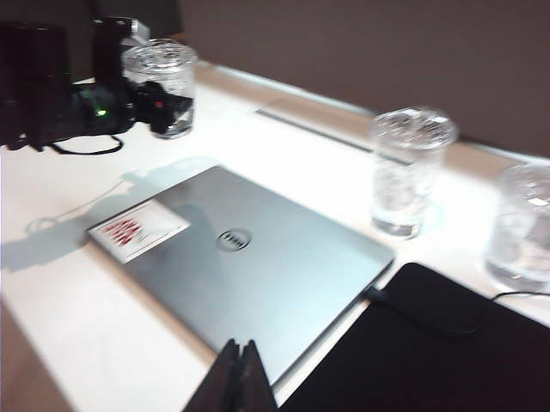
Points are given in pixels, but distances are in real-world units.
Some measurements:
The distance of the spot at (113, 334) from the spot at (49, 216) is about 10.1 inches.
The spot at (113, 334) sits 15.6 inches from the camera.
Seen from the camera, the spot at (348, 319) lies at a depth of 15.9 inches.
